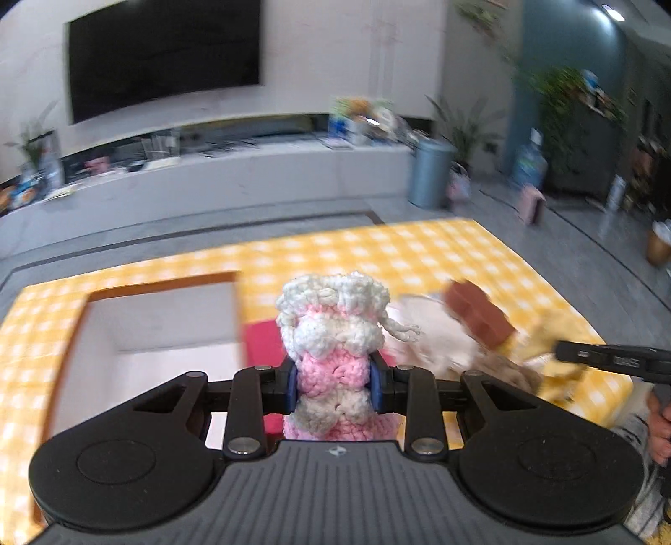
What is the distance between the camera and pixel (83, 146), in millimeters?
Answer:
1322 millimeters or so.
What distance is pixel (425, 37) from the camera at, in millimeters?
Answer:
Its depth is about 1532 millimeters.
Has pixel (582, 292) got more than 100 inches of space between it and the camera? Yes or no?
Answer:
No
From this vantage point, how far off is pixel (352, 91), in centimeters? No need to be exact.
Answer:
The camera is 169 centimeters from pixel (352, 91).
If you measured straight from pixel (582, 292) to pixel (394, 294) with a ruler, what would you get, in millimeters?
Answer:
Roughly 1348 millimeters.
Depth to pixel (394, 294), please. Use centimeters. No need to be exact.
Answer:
Approximately 51 centimeters.
